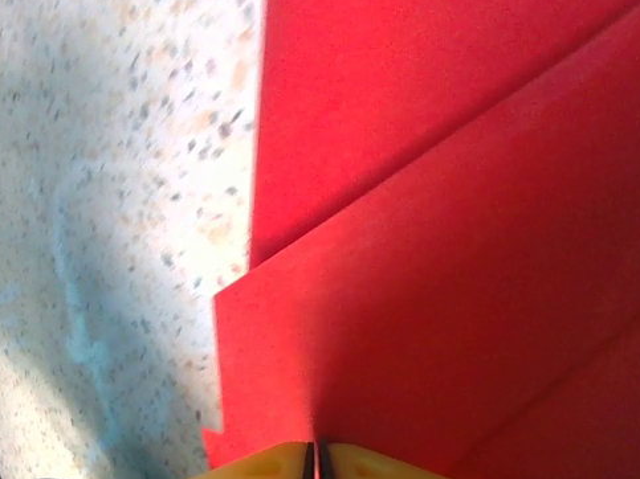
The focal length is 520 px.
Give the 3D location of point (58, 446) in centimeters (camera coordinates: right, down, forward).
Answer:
(-12.0, 9.5, 22.8)

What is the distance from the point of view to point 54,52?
0.473 ft

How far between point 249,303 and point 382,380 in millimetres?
34

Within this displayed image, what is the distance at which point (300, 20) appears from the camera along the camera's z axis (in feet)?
0.276

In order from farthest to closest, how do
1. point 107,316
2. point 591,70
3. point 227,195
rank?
1. point 107,316
2. point 227,195
3. point 591,70

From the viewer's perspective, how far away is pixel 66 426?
212mm

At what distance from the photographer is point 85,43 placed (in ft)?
0.433

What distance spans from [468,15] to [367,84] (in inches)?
0.67

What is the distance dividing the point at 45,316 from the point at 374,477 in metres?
0.171

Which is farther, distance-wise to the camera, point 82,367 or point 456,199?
point 82,367

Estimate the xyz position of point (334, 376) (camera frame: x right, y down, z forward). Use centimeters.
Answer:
(0.3, 2.5, 9.3)

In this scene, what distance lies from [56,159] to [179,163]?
0.219ft

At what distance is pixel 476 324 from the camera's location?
0.072 m

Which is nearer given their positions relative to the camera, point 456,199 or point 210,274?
point 456,199

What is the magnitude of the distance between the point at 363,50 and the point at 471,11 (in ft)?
0.055

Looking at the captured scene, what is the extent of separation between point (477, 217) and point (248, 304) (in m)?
0.054

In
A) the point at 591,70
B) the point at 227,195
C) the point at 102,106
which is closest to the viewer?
the point at 591,70

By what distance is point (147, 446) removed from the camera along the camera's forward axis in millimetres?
160

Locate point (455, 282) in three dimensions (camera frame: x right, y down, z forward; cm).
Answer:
(1.9, 0.6, 7.3)

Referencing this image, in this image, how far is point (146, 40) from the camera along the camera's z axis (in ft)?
0.373

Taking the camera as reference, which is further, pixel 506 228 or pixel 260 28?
pixel 260 28

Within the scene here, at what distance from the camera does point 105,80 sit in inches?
5.07

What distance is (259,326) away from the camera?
105mm
